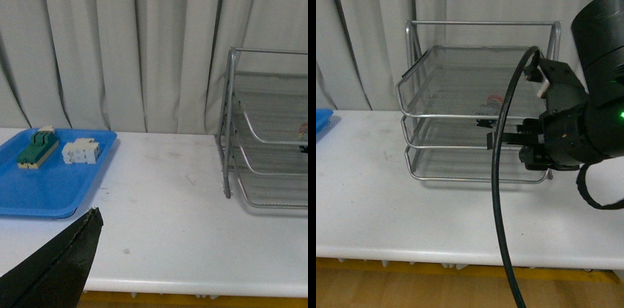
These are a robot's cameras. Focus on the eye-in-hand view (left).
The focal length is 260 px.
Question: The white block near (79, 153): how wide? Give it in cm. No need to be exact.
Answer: 9

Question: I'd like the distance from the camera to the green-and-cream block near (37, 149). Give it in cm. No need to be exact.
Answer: 61

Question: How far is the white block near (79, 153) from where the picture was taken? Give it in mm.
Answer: 605

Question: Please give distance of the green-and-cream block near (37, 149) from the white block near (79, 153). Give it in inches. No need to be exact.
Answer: 4

